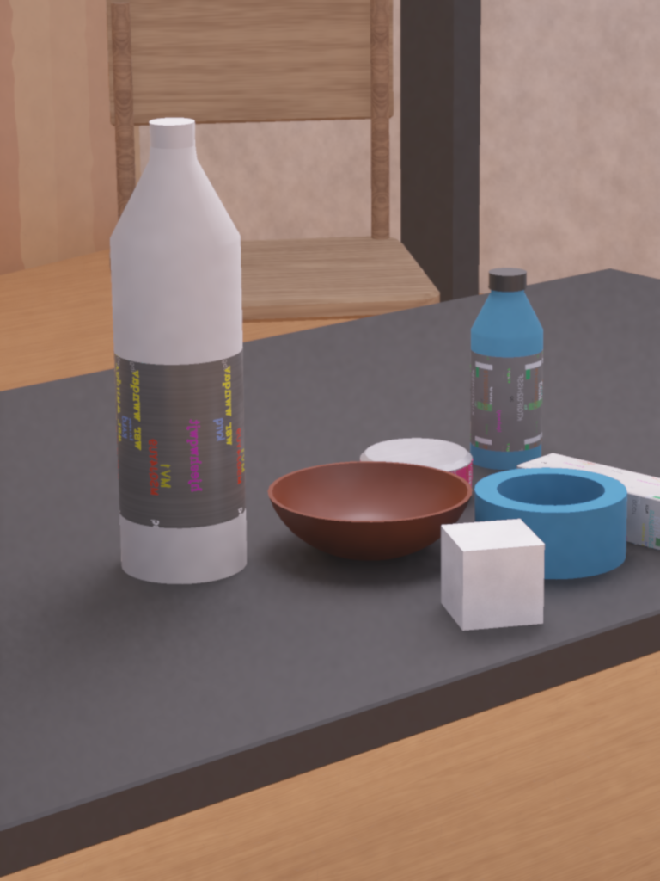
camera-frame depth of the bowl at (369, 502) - 6 feet.
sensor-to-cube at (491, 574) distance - 5 feet.
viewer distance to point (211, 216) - 5 feet.
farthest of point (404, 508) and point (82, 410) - Point (82, 410).
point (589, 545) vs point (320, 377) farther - Point (320, 377).
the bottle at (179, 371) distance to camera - 5 feet.
